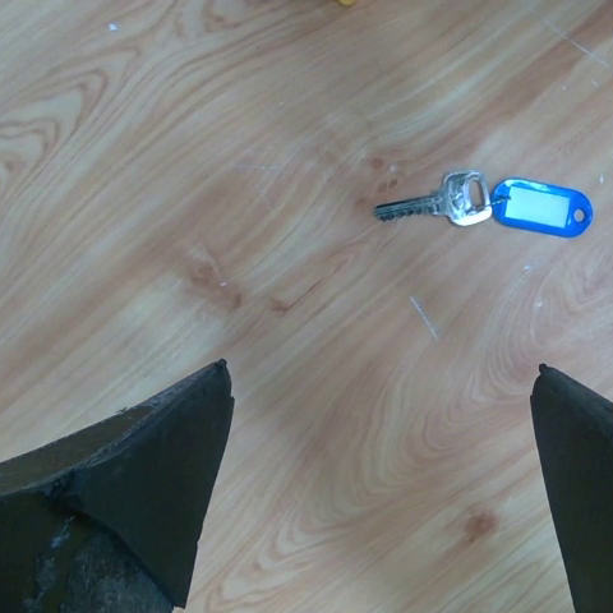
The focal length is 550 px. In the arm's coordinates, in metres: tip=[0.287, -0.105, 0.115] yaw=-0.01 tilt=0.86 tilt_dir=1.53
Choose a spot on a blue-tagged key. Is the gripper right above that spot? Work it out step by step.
Blue-tagged key: pixel (537, 207)
Where the gripper would land: (372, 342)
Gap right in the image ≈ 0.075 m
Gap up in the image ≈ 0.064 m
Image right, in the arm's axes = (cos(yaw), sin(yaw)) = (cos(-0.01), sin(-0.01)) = (1.000, -0.010)
Image up, in the arm's axes = (-sin(yaw), cos(yaw)) = (0.010, 1.000)
Move = gap right × image right + gap up × image up = 0.075 × (1.000, -0.010) + 0.064 × (0.010, 1.000) = (0.076, 0.063) m
New position = tip + move = (0.287, -0.105) + (0.076, 0.063) = (0.363, -0.042) m
Distance to move = √(0.076² + 0.063²) = 0.099 m
Lined up (within 0.02 m)? 0.099 ≥ 0.02, so no
